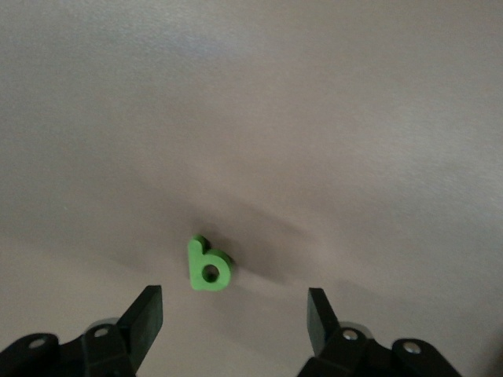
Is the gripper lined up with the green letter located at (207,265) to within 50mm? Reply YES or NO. YES
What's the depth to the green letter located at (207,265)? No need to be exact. 180mm
